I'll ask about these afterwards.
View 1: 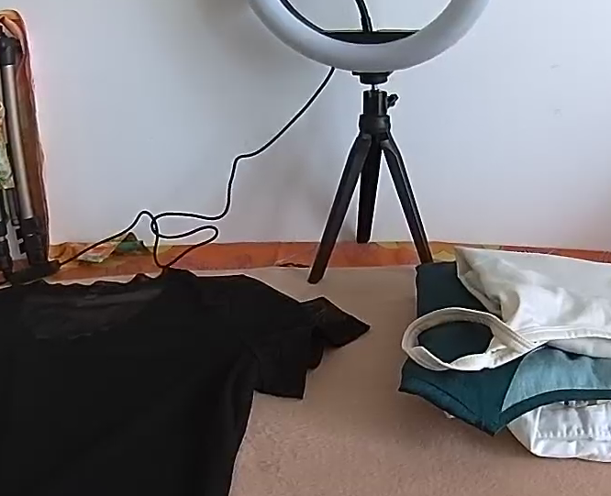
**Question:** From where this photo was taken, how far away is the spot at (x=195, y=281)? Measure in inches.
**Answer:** 22.9 inches

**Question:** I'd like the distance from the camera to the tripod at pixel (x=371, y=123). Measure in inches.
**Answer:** 22.2 inches

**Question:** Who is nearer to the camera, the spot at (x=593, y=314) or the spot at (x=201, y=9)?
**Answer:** the spot at (x=593, y=314)

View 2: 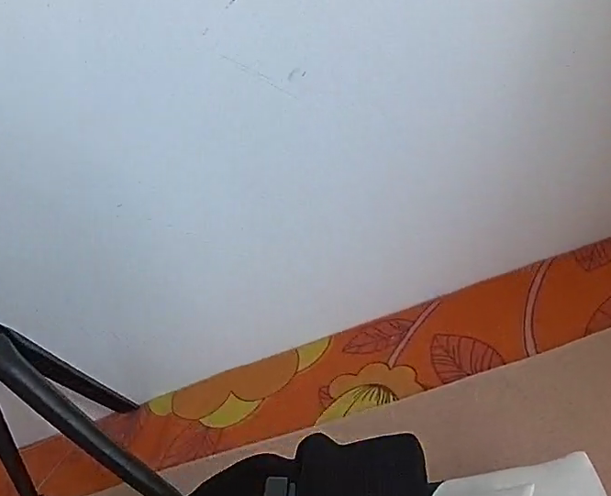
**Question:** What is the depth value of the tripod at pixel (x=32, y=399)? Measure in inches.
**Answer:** 11.8 inches

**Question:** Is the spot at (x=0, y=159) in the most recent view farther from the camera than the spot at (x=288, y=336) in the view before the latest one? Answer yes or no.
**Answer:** no

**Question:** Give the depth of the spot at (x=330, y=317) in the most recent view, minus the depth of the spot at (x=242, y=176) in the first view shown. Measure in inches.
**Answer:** -11.2 inches

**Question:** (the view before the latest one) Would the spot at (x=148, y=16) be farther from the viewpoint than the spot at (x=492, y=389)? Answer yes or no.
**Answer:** yes

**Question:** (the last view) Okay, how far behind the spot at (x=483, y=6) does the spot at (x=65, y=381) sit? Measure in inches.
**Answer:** 3.6 inches

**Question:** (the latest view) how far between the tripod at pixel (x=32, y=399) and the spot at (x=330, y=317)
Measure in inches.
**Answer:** 8.2 inches

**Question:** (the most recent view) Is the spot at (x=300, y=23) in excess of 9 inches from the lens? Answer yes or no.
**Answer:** yes

